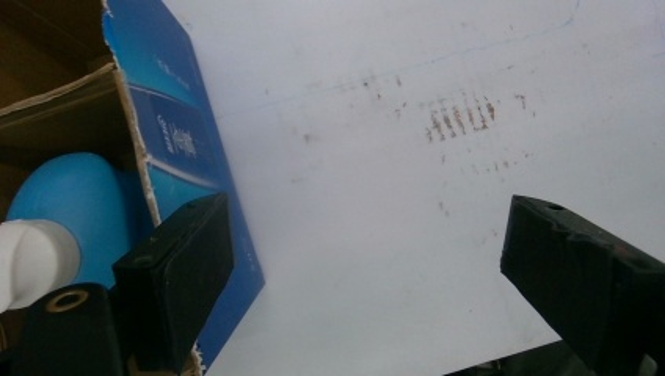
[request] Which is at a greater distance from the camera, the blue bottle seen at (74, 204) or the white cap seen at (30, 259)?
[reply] The blue bottle
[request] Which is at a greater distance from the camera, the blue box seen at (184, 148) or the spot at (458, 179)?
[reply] The spot at (458, 179)
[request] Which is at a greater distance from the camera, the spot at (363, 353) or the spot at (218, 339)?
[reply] The spot at (363, 353)
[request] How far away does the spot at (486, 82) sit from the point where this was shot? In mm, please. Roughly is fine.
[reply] 332 mm
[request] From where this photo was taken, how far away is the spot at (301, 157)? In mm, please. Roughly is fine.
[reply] 324 mm
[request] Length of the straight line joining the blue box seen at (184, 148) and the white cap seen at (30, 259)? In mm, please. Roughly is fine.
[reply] 105 mm
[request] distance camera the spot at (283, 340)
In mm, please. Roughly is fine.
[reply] 325 mm
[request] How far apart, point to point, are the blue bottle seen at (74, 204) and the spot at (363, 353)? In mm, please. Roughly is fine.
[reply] 275 mm
